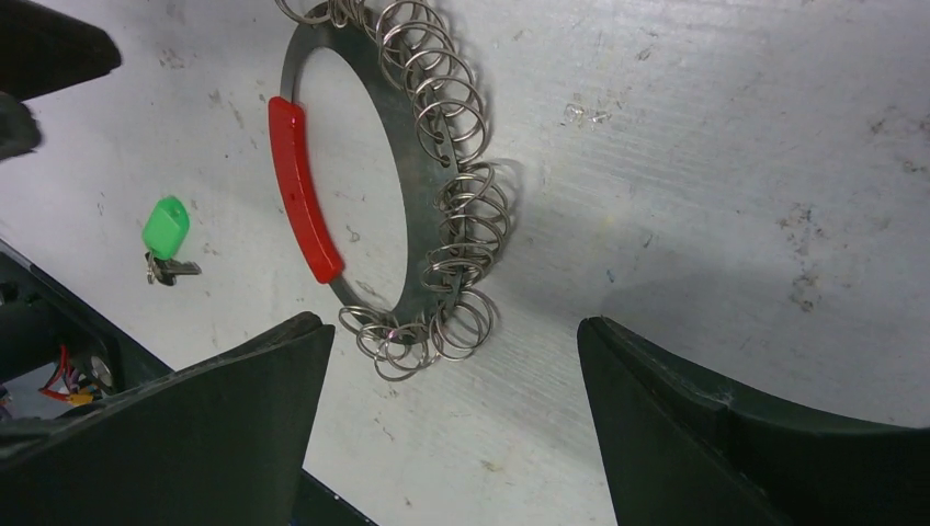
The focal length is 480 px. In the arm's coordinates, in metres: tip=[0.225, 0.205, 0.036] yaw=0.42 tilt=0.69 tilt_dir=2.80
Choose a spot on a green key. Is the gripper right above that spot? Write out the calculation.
Green key: pixel (166, 229)
Spot straight below the gripper: (497, 282)
Error right in the image ≈ -0.210 m
Error up in the image ≈ -0.017 m (measured in the arm's xy plane; from this camera angle, the point appears above the landing spot)
Image right, in the arm's axes = (cos(yaw), sin(yaw)) = (cos(0.42), sin(0.42)) = (0.913, 0.408)
Image up, in the arm's axes = (-sin(yaw), cos(yaw)) = (-0.408, 0.913)
Move = error right × image right + error up × image up = -0.210 × (0.913, 0.408) + (-0.017) × (-0.408, 0.913) = (-0.185, -0.101) m
Target = tip + move = (0.225, 0.205) + (-0.185, -0.101) = (0.040, 0.104) m
Distance to move = √((-0.185)² + (-0.101)²) = 0.211 m
Lined up (within 0.02 m)? 0.211 ≥ 0.02, so no
